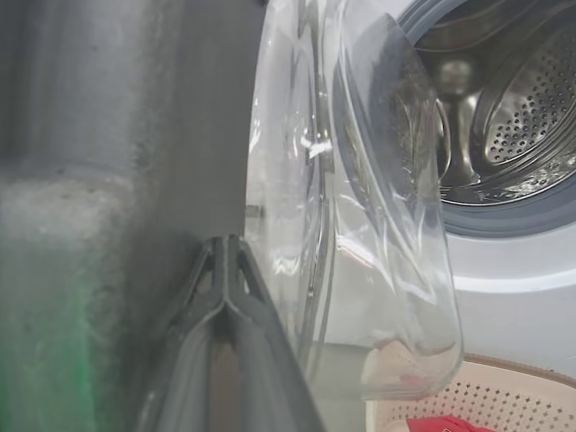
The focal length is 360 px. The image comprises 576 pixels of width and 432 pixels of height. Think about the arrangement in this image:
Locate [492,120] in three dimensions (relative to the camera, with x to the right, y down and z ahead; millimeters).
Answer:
(271, -127, 524)

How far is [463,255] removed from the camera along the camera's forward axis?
1.875 ft

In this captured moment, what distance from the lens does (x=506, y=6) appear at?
43.7cm

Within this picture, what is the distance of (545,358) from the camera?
604mm

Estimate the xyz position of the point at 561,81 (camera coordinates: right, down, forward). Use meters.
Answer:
(0.330, -0.163, 0.479)

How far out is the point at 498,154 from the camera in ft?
1.772

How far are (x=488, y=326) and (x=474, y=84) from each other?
363mm

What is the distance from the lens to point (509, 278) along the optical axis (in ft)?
1.871

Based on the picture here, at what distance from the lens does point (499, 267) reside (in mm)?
568

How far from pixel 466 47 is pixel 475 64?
0.091 ft

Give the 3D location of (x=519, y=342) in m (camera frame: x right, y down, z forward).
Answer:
(0.357, 0.197, 0.600)

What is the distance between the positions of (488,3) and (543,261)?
13.85 inches

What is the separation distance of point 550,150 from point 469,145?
0.096m

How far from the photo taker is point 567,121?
0.503 m

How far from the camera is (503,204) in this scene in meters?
0.558

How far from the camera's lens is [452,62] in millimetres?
495
